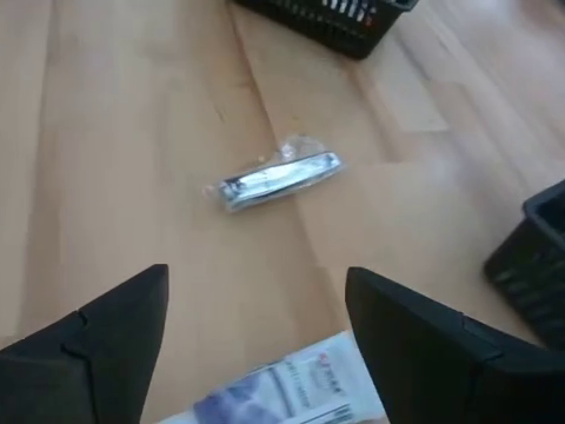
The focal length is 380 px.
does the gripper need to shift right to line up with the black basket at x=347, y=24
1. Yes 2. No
1
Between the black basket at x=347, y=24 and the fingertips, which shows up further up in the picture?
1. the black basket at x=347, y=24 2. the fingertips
1
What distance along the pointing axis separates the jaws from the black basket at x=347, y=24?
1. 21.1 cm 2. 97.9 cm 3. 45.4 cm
1
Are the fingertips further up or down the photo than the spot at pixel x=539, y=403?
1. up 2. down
1
